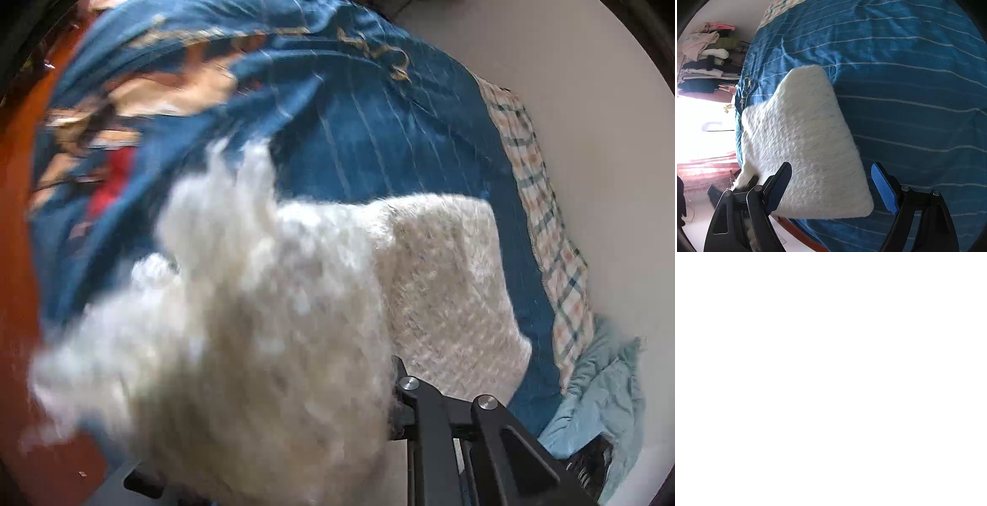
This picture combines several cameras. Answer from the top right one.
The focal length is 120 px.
How far from the camera would you say point (x=830, y=67) is in centimeters? A rough figure will do. Tell me briefly. Roughly 24cm from the viewpoint.
What's the spatial distance between point (x=746, y=101) and point (x=774, y=69) in centimeters? A rough figure will do. Answer in a sentence. It's about 29cm.
What is the true 3D distance from point (x=830, y=67) to point (x=754, y=95) in centimeters? A rough figure will do. Tell me briefly. Looks like 39cm.
